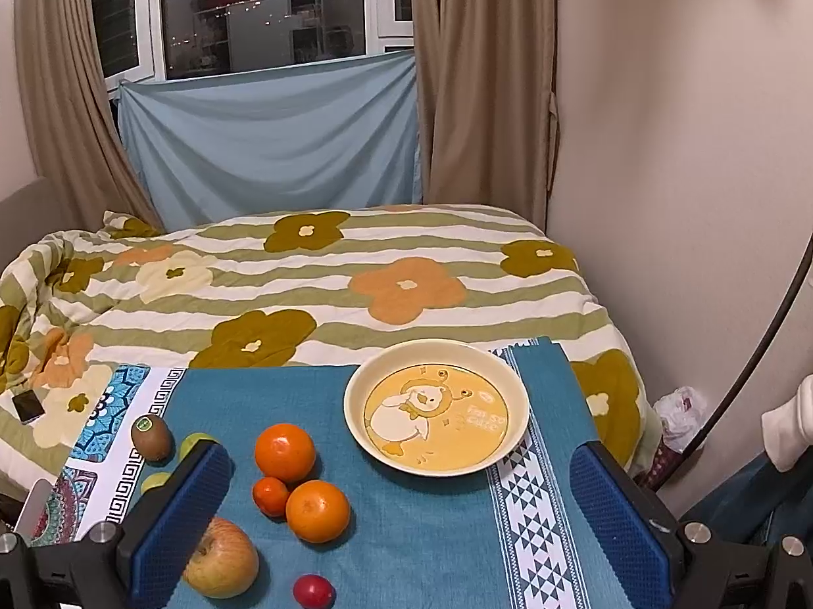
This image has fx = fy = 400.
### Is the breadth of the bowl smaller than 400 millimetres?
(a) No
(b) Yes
(b)

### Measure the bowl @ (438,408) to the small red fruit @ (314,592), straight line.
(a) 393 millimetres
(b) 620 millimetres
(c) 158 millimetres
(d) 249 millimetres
(d)

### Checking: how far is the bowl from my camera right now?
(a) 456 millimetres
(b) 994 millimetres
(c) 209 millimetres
(a)

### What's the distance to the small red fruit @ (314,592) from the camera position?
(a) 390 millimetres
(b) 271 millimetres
(b)

